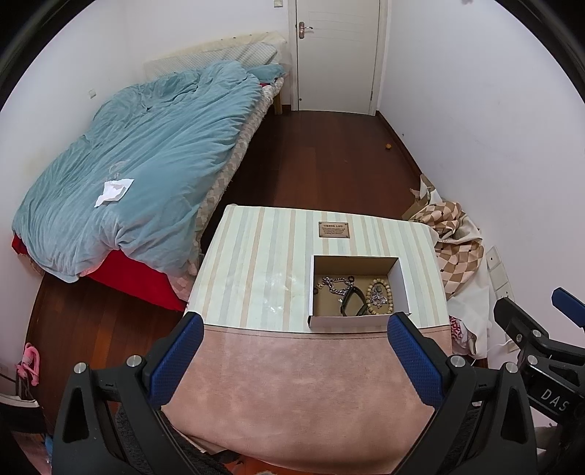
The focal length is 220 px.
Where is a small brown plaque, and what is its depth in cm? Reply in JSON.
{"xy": [328, 230], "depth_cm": 54.5}
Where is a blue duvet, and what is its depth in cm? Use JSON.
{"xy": [167, 134], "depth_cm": 66.5}
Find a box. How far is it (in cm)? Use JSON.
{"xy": [324, 306], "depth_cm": 43.1}
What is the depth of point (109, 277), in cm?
62.5
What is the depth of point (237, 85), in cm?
105.7
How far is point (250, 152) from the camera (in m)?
1.59
